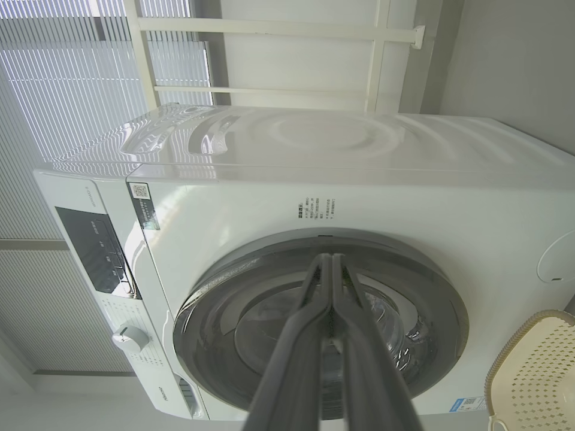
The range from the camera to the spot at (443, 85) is 881 mm.
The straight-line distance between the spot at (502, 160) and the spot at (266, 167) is 354 mm.
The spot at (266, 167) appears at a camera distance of 377 mm.
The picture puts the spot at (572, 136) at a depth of 447 mm.
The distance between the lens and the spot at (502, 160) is 403 mm.
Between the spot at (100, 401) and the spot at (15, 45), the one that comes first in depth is the spot at (15, 45).
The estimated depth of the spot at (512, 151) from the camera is 440 mm.
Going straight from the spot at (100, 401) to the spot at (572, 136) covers 2462 mm.
